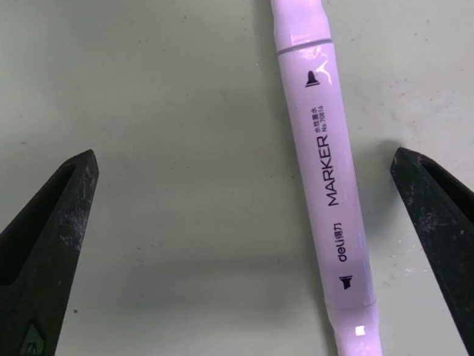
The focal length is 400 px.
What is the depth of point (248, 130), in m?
0.132
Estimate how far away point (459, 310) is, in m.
0.089
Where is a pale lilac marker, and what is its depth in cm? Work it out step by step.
Pixel: (321, 156)
Edges: (300, 173), (353, 164)
Size in pixels = sqrt((353 - 300)^2 + (173 - 164)^2) = 54 px
Physical size ≈ 1.6 cm
Distance = focal length * physical size / size in pixels = 400 * 1.6 / 54 = 11.9 cm
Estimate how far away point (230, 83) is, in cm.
13.0
